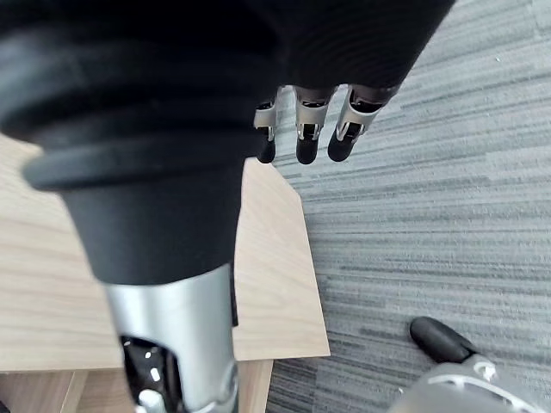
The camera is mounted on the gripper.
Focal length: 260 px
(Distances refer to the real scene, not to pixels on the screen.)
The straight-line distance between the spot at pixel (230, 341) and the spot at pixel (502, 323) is 25.1 in.
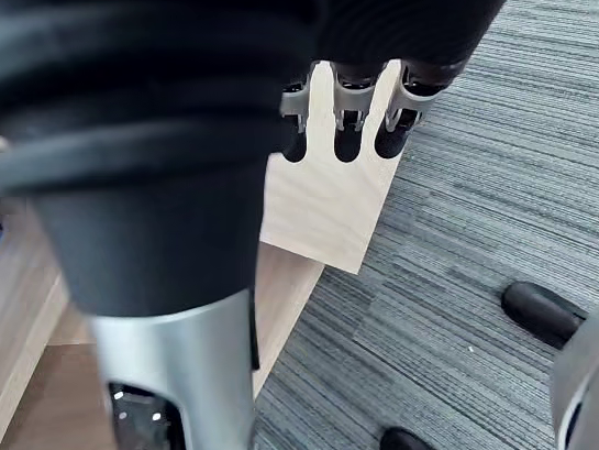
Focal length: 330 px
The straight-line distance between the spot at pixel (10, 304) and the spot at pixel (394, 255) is 22.4 in.
